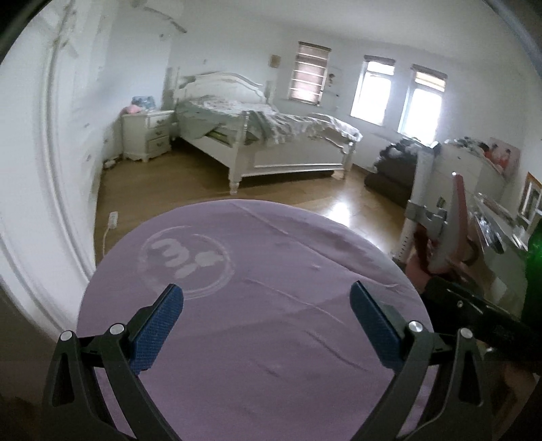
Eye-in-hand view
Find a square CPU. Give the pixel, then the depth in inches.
I can't answer that: there isn't a square CPU in the photo.
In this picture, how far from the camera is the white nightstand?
79.6 in
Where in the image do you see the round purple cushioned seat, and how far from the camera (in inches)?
(257, 322), 9.7 in
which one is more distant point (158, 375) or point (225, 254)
Point (225, 254)
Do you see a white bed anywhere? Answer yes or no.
Yes
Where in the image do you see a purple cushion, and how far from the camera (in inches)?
(257, 305), 10.6 in
